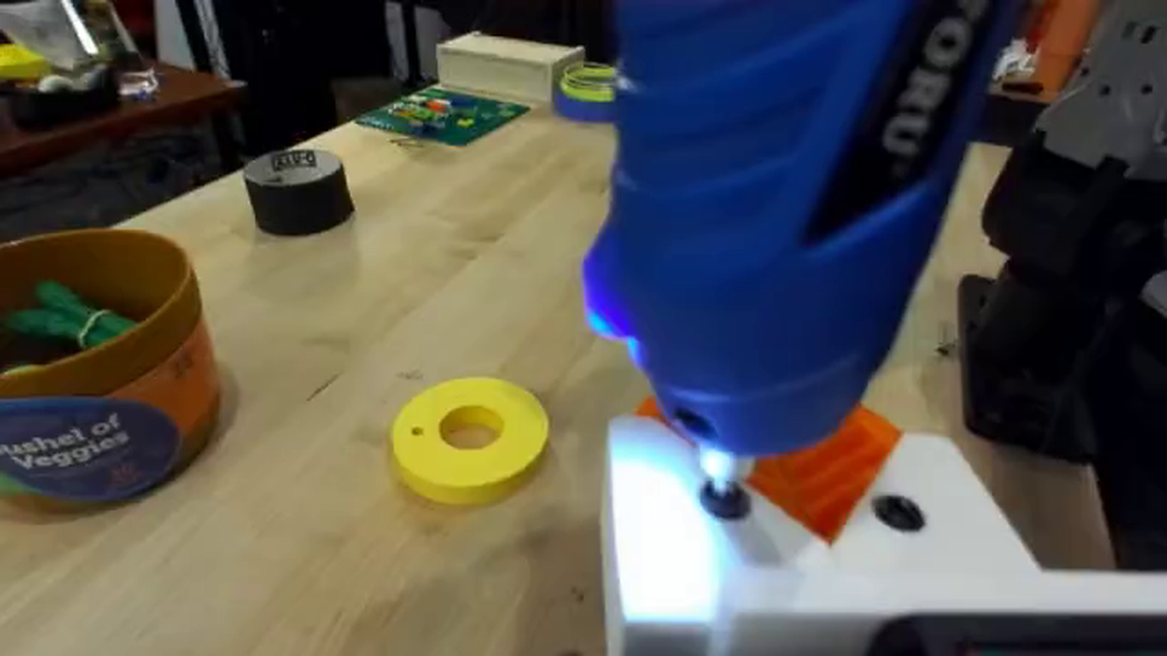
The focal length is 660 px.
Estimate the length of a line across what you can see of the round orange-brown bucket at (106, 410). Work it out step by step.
Actual span ~ 15.8 cm
Opposite edges: (110, 230), (110, 502)
Apparent span = 502 - 230 = 272 px
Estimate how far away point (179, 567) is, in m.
0.32
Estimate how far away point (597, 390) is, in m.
0.43
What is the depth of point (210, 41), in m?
2.46
